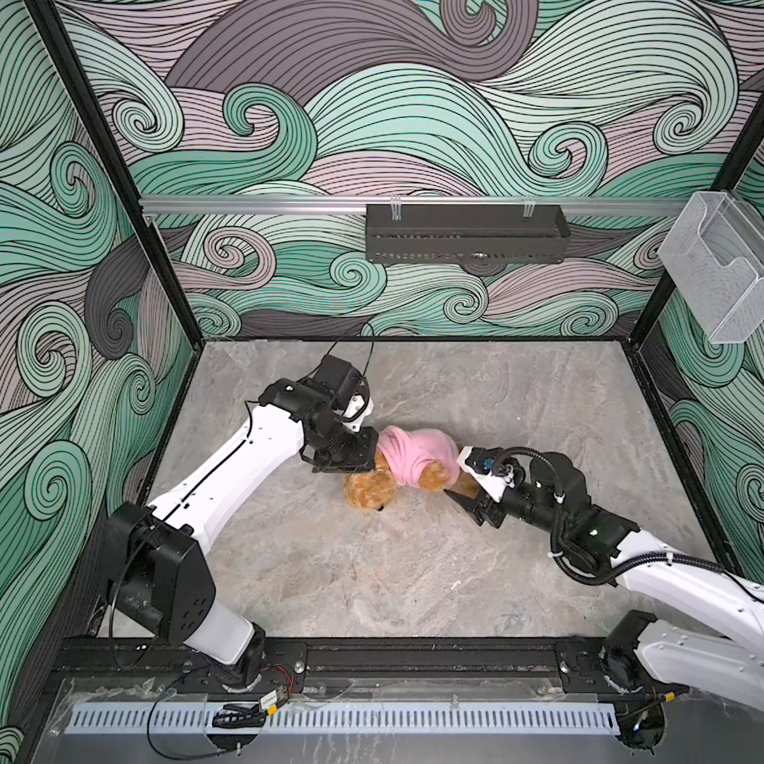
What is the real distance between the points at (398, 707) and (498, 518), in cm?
33.1
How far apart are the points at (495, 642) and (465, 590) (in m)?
0.093
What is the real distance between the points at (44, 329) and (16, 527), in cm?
30.5
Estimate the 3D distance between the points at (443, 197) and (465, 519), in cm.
66.5
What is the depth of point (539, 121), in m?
0.861
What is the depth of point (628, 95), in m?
0.833
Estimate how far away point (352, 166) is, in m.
0.931
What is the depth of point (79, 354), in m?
0.829
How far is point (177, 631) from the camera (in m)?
0.442
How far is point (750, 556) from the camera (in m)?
0.886
